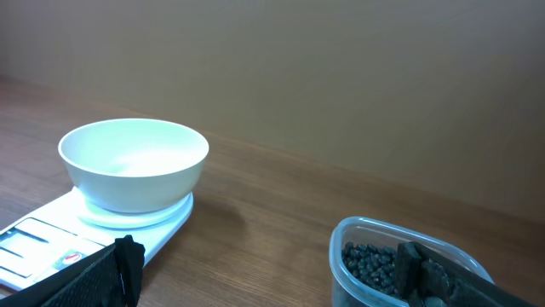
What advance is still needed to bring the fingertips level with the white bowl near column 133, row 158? 29.1 cm.
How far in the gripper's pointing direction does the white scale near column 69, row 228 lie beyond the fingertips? 16.7 cm.
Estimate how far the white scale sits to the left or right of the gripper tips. Left: 22.3 cm.
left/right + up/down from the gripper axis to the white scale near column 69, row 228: Left: 22.3 cm and down: 13.1 cm.
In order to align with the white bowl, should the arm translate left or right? Left.
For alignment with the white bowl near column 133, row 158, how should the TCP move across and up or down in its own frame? Left: 20.2 cm and down: 10.3 cm.
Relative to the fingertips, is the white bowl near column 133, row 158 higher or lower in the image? Higher.
